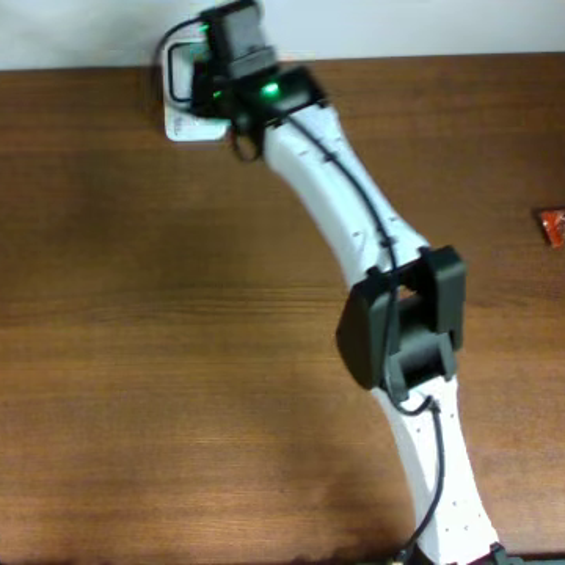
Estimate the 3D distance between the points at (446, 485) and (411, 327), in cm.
15.7
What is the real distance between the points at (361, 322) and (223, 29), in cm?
32.2
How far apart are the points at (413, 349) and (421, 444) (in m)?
0.09
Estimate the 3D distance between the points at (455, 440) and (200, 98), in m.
0.46
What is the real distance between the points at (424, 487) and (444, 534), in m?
0.05
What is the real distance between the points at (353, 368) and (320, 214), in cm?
14.1
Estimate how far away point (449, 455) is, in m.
0.64
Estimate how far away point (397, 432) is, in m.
0.66
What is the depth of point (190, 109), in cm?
83.4
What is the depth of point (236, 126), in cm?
68.3
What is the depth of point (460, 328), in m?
0.61
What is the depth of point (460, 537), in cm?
66.3
